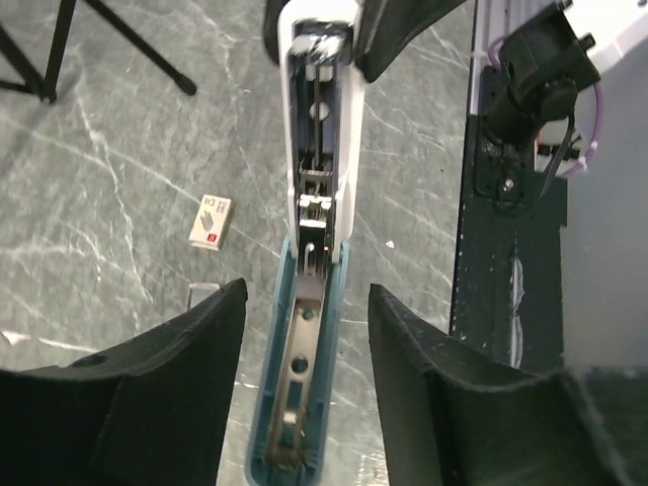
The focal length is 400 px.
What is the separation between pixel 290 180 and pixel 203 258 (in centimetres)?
30.1

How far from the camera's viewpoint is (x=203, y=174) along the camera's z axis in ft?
1.480

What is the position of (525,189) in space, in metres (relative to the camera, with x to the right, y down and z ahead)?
(0.238, -0.065, 0.461)

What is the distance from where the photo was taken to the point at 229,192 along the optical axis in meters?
0.445

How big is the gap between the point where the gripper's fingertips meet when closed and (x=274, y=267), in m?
0.272

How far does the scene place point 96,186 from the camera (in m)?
0.437

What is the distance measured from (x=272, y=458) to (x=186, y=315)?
0.064m

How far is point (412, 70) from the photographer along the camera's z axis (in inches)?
20.77

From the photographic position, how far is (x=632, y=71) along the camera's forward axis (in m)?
0.550

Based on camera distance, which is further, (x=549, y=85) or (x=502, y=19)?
(x=502, y=19)

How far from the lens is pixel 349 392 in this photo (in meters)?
0.379

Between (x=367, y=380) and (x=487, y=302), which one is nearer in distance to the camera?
(x=367, y=380)

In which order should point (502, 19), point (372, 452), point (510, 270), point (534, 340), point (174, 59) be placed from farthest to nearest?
1. point (502, 19)
2. point (174, 59)
3. point (510, 270)
4. point (534, 340)
5. point (372, 452)

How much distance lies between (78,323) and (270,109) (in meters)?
0.318

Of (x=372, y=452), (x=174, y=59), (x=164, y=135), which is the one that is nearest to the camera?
(x=372, y=452)

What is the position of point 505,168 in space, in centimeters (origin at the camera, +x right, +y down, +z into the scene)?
(21.7, -9.1, 46.8)

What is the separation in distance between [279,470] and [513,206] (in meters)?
0.418

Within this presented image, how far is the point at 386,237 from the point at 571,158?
10.35 inches

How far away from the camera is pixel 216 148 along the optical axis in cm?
46.4

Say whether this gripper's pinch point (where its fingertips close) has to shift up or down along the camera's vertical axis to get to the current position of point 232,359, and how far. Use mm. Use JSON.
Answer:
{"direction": "down", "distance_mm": 19}

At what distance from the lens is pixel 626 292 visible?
0.430 meters

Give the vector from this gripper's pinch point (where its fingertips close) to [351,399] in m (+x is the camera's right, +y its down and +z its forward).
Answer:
(0.034, 0.129, 0.227)

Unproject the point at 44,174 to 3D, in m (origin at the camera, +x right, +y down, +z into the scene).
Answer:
(-0.312, -0.079, 0.438)

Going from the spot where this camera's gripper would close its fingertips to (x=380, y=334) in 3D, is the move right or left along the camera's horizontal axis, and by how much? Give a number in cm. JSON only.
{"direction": "right", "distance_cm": 2.2}

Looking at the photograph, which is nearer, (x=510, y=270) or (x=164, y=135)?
(x=510, y=270)

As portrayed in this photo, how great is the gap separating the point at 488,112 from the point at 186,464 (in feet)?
1.656

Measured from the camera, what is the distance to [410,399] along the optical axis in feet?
0.238
